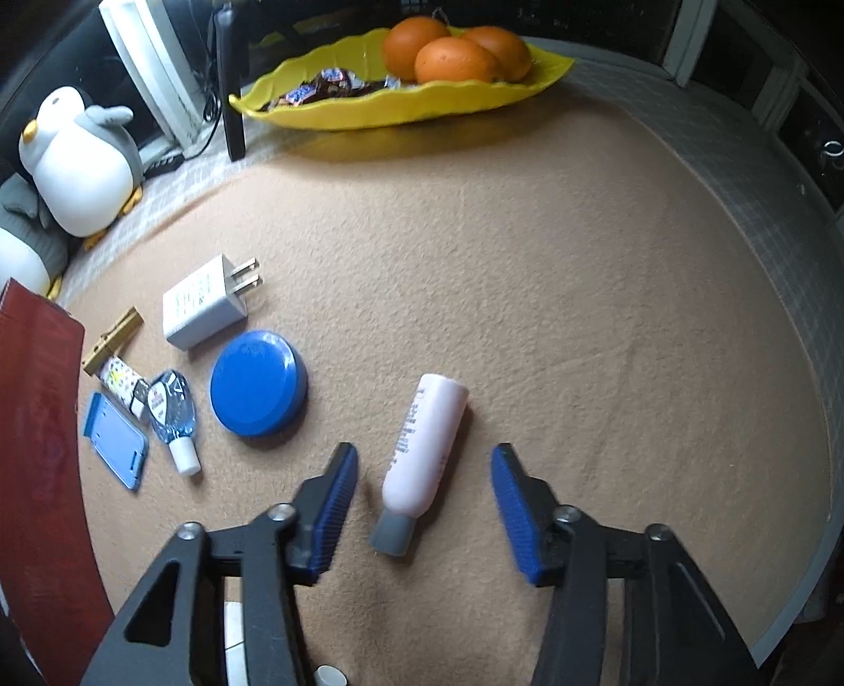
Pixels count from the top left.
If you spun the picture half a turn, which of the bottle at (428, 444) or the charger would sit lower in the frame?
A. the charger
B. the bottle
A

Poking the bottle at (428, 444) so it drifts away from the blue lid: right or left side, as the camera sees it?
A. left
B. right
A

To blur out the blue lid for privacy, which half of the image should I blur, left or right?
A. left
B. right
A

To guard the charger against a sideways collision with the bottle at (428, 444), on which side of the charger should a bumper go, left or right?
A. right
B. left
A

